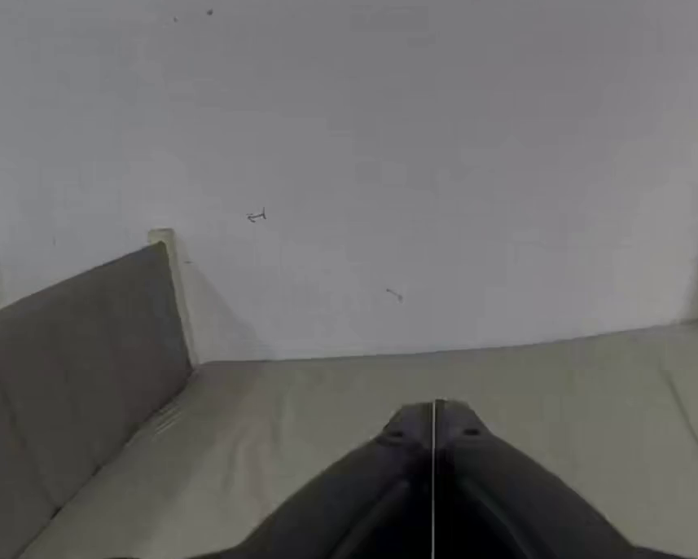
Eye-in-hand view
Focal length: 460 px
So how far away from us is the spot at pixel x=674, y=510 in this picture?
It's roughly 50.3 centimetres from the lens.

If I drew a straight line from the spot at pixel x=273, y=304 to the spot at pixel x=674, y=510, how long would it be?
~101.5 centimetres

Would the spot at pixel x=86, y=401 be farther from the viewpoint than the spot at pixel x=120, y=72? Return a boolean.
False

does the spot at pixel x=273, y=304 sit further than 300 centimetres away from the lens
Return a boolean.
False

How far into the scene is the spot at pixel x=190, y=53, counting from the camera?
It's roughly 108.1 centimetres from the lens.

Estimate the distance between the camera and the spot at pixel x=652, y=398.
Around 78.1 centimetres.

